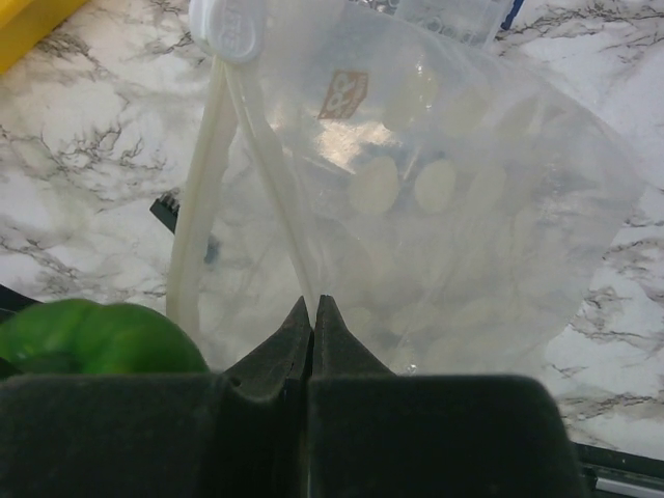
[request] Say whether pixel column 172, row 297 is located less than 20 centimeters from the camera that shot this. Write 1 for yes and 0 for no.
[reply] 0
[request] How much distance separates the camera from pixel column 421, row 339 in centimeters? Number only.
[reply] 35.3
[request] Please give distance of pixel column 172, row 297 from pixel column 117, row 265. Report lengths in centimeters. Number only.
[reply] 8.1
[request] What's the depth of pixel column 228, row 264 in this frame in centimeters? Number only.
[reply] 37.5
